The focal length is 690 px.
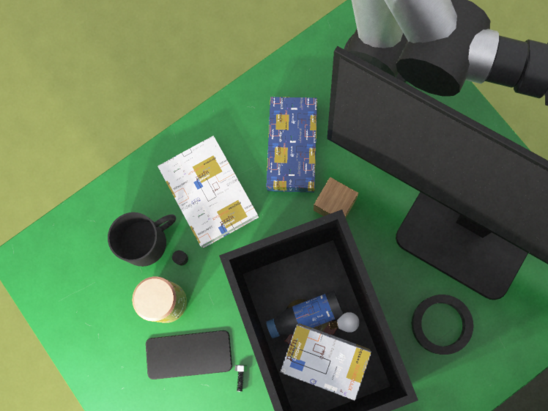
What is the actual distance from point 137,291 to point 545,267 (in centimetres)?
72.1

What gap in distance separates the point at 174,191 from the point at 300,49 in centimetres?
37.0

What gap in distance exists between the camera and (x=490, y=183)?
3.075 feet

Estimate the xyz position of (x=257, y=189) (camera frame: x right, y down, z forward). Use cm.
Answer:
(-3.1, -3.0, 128.8)

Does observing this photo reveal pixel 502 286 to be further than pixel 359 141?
Yes

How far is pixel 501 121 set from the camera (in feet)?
4.23

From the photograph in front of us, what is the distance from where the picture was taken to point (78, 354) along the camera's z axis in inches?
48.99

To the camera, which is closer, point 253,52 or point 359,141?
point 359,141

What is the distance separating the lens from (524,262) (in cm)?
123.5

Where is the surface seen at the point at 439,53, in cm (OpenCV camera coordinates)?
(23.2, -21.4, 96.6)

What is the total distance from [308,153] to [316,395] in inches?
16.98

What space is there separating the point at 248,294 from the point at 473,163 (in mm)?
481

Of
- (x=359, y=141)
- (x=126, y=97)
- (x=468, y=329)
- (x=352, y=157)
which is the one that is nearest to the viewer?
(x=359, y=141)

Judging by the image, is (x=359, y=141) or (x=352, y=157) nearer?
(x=359, y=141)

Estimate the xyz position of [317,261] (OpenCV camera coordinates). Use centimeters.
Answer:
(7.9, 10.1, 125.2)

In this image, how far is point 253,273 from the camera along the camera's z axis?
125.4 centimetres

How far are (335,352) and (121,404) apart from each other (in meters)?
0.43

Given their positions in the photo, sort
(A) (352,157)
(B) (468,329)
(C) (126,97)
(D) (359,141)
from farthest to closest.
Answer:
(C) (126,97), (A) (352,157), (B) (468,329), (D) (359,141)

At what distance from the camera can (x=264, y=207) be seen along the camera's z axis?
4.199ft

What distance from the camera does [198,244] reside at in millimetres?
1273

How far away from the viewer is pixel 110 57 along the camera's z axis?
2084mm

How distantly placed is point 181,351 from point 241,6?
1.23m

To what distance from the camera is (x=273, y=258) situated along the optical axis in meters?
1.20
